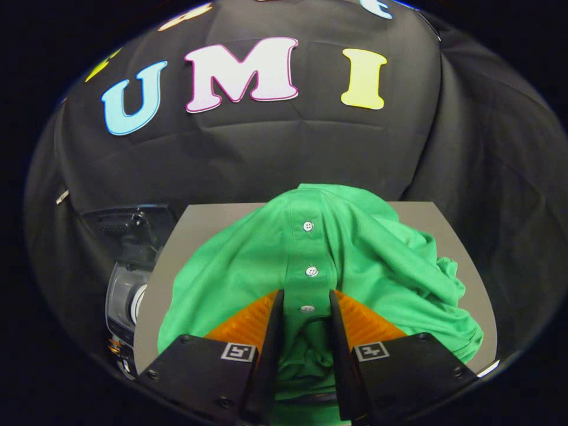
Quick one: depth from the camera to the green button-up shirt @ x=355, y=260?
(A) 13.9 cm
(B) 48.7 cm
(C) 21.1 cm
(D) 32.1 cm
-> (A)
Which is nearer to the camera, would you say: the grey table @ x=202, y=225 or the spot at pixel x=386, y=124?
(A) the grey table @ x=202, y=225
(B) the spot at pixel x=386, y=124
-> (A)
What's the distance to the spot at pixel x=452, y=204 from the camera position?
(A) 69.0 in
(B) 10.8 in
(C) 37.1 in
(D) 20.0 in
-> (D)
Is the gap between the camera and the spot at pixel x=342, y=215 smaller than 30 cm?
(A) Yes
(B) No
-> (A)
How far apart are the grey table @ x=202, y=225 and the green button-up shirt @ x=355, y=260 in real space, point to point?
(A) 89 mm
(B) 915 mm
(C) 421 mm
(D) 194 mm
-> (D)
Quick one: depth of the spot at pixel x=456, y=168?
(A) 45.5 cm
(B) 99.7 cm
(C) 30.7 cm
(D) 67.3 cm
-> (A)
